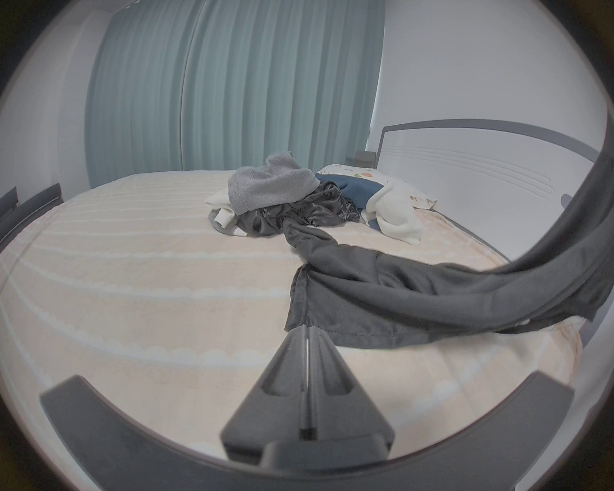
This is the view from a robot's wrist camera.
For point (452,175) and point (433,371), which is farther from the camera?
[A] point (433,371) [B] point (452,175)
B
Looking at this photo, what's the depth of point (282,238)?
[A] 0.208 m [B] 0.302 m
B
Which is further into the scene, point (201,376) or point (440,204)?
[A] point (440,204) [B] point (201,376)
A
Estimate the true distance between point (251,145) and point (452,175).
[A] 1.439 m [B] 2.436 m
A
Estimate the distance that separates point (305,116) and point (282,238).
[A] 2.989 m [B] 6.381 m [C] 13.622 m [D] 1.400 m
D
